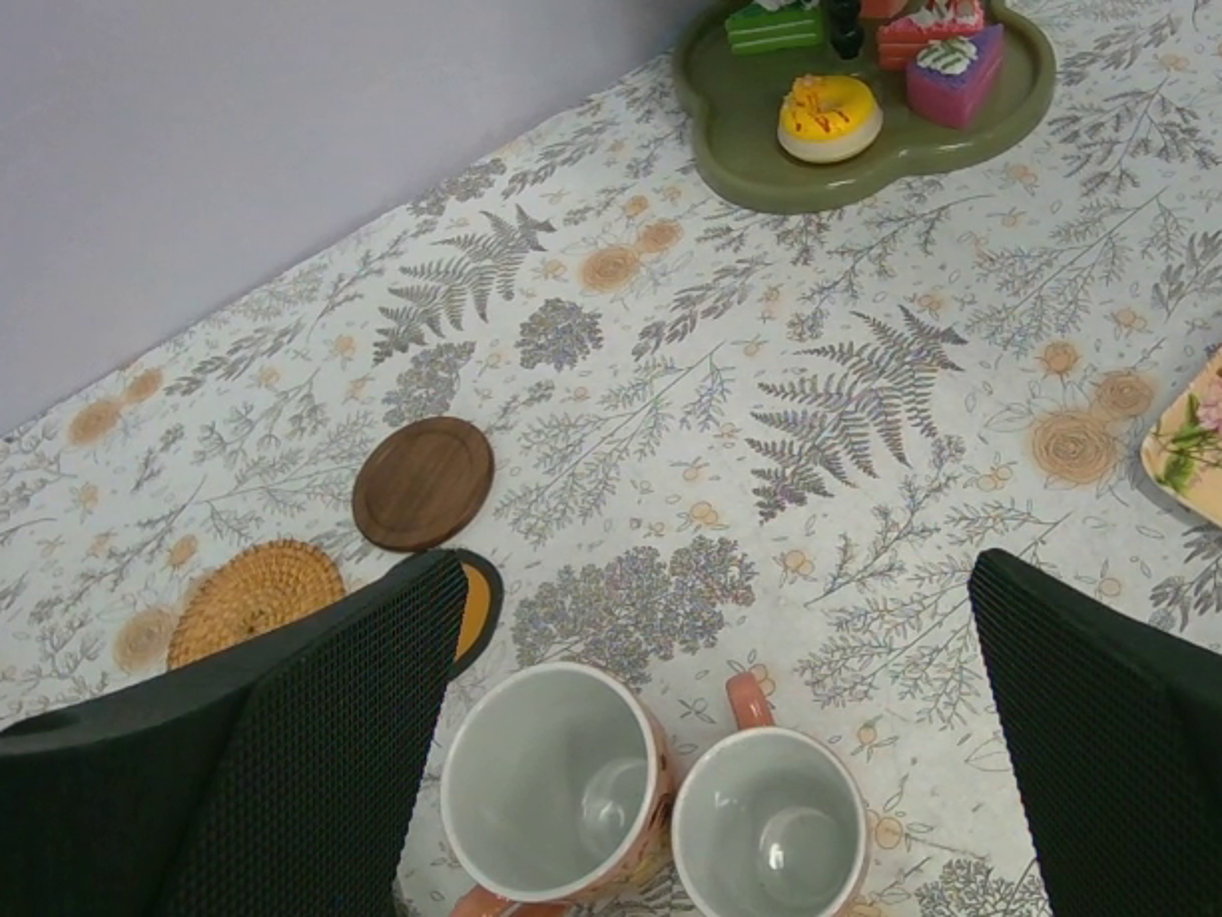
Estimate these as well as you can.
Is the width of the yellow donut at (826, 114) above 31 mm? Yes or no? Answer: Yes.
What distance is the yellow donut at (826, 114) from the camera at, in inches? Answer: The camera is separated from the yellow donut at (826, 114) by 21.8 in.
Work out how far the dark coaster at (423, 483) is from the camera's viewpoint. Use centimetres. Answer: The depth of the dark coaster at (423, 483) is 50.6 cm.
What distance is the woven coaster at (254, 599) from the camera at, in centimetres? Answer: The woven coaster at (254, 599) is at a depth of 48.8 cm.
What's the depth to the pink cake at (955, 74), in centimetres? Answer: Seen from the camera, the pink cake at (955, 74) lies at a depth of 54.2 cm.
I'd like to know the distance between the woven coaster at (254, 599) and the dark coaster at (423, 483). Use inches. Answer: The 3D distance between the woven coaster at (254, 599) and the dark coaster at (423, 483) comes to 4.5 in.
